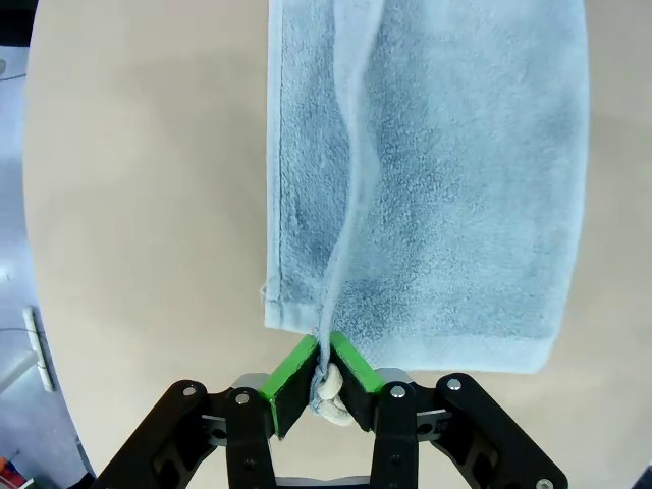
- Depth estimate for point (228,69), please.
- Seen from the camera, point (228,69) lies at a depth of 0.166 m.
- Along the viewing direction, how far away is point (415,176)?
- From the lens, point (415,176) is about 0.175 m away.
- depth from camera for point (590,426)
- The camera sees point (590,426) at a depth of 0.216 m.
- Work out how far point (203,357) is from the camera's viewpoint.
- Relative to the camera, point (203,357) sits at a depth of 0.220 m.
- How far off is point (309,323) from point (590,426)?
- The segment joining point (590,426) and point (309,323) has a length of 0.242 m.
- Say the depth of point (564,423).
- Point (564,423) is at a depth of 0.216 m.
